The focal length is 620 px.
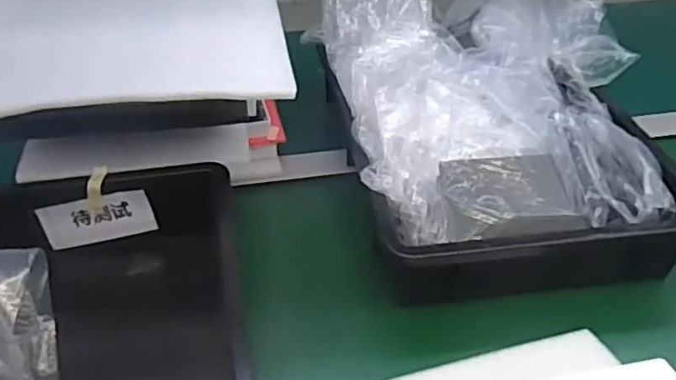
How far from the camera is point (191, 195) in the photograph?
0.581 m

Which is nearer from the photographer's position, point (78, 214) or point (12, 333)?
point (12, 333)

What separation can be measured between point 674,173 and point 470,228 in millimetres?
199

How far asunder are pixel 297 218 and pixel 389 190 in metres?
0.230

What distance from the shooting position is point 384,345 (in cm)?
58.0

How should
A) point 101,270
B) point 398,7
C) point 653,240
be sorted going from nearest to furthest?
point 653,240
point 101,270
point 398,7

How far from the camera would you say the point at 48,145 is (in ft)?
2.003

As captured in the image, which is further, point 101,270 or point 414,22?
point 414,22

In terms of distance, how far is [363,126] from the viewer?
1.935 feet

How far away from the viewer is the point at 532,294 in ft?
1.903

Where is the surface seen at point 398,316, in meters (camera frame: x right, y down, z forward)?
(0.055, 0.117, 0.571)

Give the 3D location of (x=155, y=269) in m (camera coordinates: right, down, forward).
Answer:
(-0.187, 0.081, 0.617)

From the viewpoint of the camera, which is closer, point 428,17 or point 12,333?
point 12,333

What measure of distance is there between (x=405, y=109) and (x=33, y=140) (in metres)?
0.365

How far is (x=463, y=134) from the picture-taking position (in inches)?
21.96

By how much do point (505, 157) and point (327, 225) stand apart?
273 mm

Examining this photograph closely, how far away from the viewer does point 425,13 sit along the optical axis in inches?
30.78

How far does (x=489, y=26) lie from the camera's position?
737 millimetres

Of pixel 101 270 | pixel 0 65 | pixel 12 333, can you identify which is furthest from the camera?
pixel 101 270

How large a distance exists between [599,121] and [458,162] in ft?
0.525

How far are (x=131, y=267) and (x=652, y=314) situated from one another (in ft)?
1.648

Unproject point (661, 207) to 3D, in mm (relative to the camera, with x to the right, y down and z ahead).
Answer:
(268, 15, 529)

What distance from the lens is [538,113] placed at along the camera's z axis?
22.64 inches
